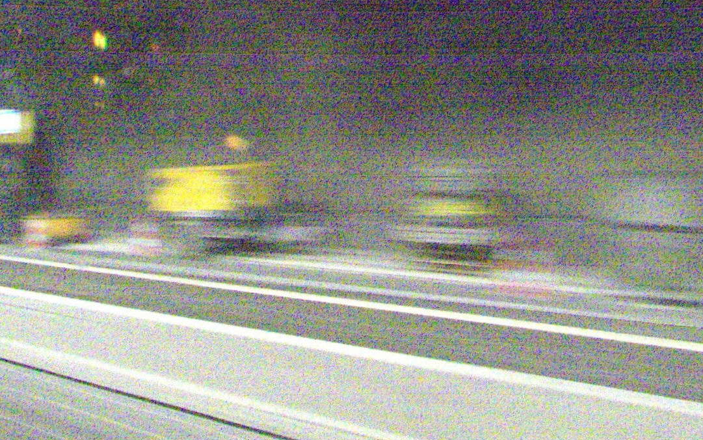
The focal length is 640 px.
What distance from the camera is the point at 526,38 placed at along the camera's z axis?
32.5ft

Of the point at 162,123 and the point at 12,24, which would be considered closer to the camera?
the point at 162,123

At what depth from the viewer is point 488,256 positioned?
9.42m

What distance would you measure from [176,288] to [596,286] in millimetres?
5553

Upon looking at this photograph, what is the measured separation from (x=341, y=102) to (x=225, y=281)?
4.74m

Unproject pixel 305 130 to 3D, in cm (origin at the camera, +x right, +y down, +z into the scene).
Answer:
(-94, -179, 1321)

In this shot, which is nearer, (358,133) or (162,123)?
(358,133)

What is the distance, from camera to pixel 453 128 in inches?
440

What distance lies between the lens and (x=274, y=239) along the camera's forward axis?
11.5m

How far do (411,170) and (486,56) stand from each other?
7.77 feet

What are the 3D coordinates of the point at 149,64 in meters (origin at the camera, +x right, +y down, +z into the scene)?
(-4.73, -3.51, 15.20)

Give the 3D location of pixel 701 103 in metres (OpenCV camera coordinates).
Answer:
(5.04, -1.61, 8.75)

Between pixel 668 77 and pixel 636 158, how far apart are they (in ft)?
4.07

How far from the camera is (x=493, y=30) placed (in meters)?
10.2

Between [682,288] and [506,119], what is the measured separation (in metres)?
4.49

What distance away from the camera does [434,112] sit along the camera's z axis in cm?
1135

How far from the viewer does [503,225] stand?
966cm

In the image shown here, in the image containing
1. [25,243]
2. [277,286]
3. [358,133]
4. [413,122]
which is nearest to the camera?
[277,286]

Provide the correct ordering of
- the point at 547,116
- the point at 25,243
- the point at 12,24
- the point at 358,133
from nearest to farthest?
1. the point at 547,116
2. the point at 358,133
3. the point at 25,243
4. the point at 12,24

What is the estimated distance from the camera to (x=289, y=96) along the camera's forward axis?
43.2ft

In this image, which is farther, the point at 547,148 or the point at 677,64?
the point at 547,148

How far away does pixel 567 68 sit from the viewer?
972cm

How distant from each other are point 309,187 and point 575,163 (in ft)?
18.1
